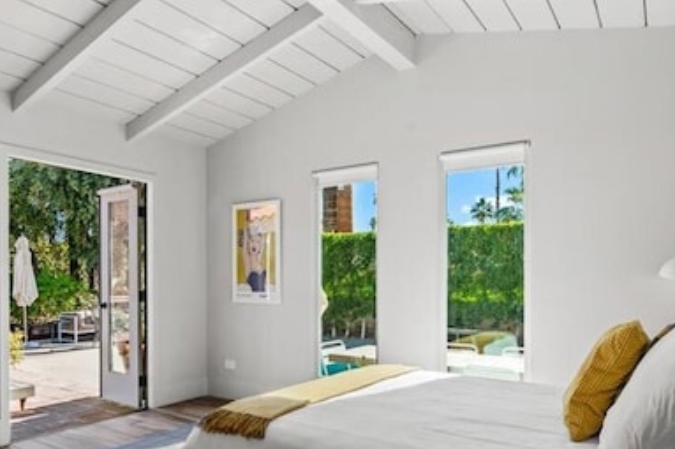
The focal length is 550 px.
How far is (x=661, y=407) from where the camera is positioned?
1.47 metres

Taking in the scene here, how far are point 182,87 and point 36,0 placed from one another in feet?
4.44

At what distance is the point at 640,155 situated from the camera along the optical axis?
11.6 feet

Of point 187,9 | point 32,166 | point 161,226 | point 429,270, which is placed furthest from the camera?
point 32,166

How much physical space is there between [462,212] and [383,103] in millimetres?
1085

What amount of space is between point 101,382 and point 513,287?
3962 millimetres

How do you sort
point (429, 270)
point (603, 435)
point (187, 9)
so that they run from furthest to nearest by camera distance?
point (429, 270), point (187, 9), point (603, 435)

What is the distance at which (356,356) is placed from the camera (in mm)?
4607

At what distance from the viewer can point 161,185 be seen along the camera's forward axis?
16.5ft

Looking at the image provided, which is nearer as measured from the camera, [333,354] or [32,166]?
[333,354]

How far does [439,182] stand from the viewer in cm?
420

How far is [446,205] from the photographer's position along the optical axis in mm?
4231

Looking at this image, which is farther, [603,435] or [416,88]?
[416,88]

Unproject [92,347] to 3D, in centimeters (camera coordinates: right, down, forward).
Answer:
(-419, 211, 889)

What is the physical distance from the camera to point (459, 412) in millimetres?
2341

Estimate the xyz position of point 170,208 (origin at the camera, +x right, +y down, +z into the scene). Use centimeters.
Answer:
(-159, -14, 510)

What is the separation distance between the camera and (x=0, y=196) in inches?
150

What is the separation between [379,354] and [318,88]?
2319 millimetres

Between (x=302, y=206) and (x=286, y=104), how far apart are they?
0.94 meters

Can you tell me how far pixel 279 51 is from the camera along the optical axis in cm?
421

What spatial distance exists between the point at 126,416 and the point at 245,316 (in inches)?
54.5

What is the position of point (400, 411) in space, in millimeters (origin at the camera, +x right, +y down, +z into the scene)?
(276, 823, 2356)

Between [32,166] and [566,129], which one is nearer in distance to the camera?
[566,129]
